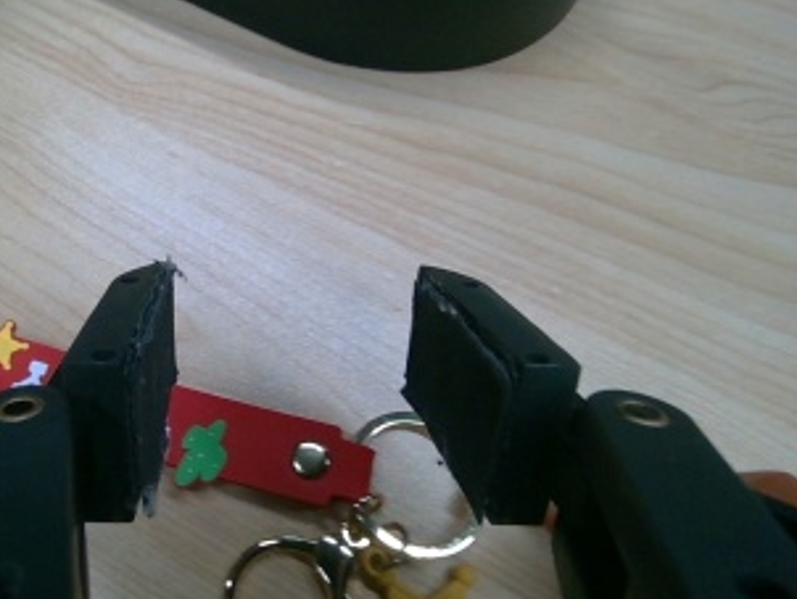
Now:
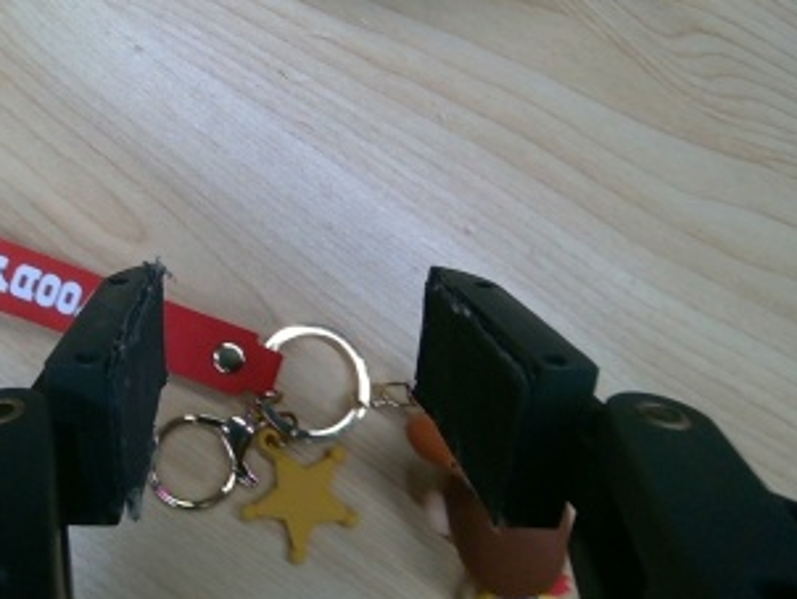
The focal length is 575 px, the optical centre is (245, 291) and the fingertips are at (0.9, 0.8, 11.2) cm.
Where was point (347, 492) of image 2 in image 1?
out of view
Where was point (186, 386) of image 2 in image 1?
[261, 504]
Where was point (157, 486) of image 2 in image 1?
out of view
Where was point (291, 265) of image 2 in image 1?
[365, 349]
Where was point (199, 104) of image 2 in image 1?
[240, 197]
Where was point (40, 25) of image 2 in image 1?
[76, 143]
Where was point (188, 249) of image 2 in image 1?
[248, 344]
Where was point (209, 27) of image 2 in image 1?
[242, 128]
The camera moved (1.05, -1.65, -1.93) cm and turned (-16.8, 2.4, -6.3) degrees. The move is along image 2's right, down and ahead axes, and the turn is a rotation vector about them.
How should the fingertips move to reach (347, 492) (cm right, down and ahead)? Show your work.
Same point in image 1: out of view, so can't triangulate
Depth by eye ≈ 14.8 cm
Right of the camera = (x - centre x) * depth / focal length = (347 - 245) * 14.8 / 575 = 2.6 cm
Down from the camera = (y - centre y) * depth / focal length = (492 - 291) * 14.8 / 575 = 5.2 cm
Offset = (right, down, depth) - fingertips = (2.6, 5.2, 14.8) - (0.9, 0.8, 11.2) = (1.7, 4.4, 3.6) cm
Between the fingers? no
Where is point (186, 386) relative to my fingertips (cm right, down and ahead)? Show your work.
Same point in image 1: (261, 504)
Lens distortion: small
With the camera's turn undone = (261, 504) rotated by (16.8, -2.4, 6.3) degrees = (223, 326)
Disparity in y = 326 - 386 = -60 px
Pixels from centre = 326 - 291 = 35 px
Depth = (focal length * move down - pixels from centre * move ahead) / disparity = (575 * (-1.65) - 35 * (-1.93)) / (-60) = (-948.75 - (-67.55)) / (-60) = -881.2 / (-60) = 14.7 cm
Right of the camera = (x - centre x) * depth / focal length = (186 - 245) * 14.7 / 575 = -1.5 cm
Down from the camera = (y - centre y) * depth / focal length = (386 - 291) * 14.7 / 575 = 2.4 cm
Offset = (right, down, depth) - fingertips = (-1.5, 2.4, 14.7) - (0.9, 0.8, 11.2) = (-2.4, 1.6, 3.5) cm
Between the fingers? no
